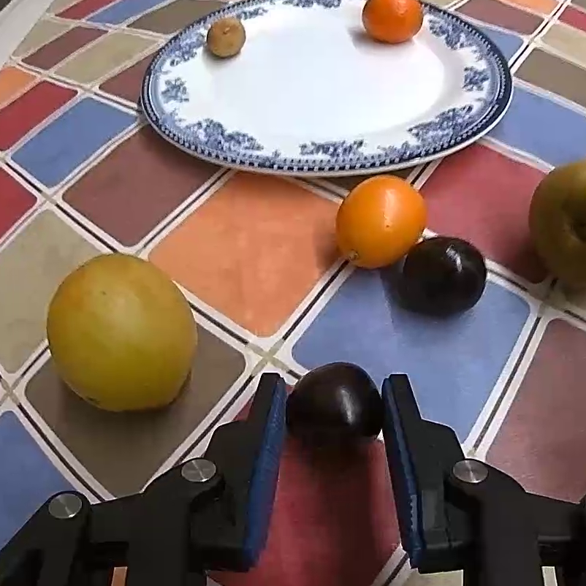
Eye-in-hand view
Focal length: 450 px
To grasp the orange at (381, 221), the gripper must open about 1.5in.
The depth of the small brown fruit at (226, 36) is 9.8in.
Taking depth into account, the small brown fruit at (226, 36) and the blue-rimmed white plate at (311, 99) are 3.1in apart.
